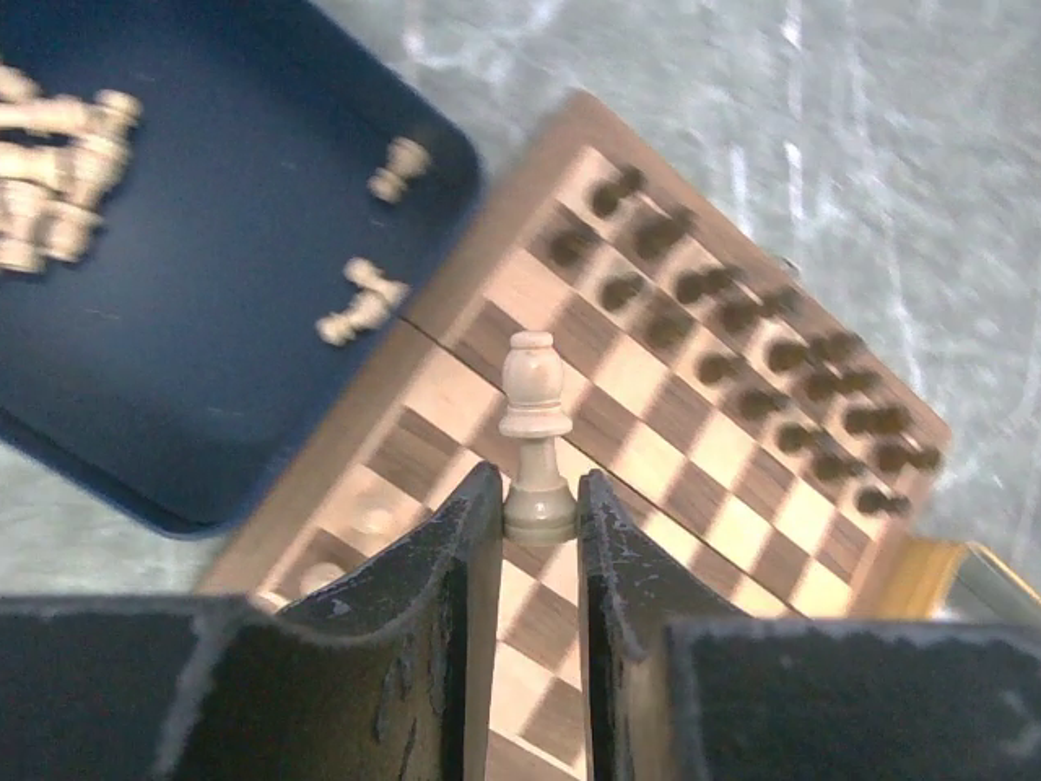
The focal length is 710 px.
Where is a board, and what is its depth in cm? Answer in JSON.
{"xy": [646, 461], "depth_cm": 33.3}
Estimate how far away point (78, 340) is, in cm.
27.1
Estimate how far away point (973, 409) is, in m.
0.450
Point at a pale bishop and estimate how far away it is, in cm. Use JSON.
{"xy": [535, 407], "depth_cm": 13.7}
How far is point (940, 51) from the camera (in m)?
0.460
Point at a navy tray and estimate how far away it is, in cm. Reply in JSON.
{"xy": [226, 309], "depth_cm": 29.1}
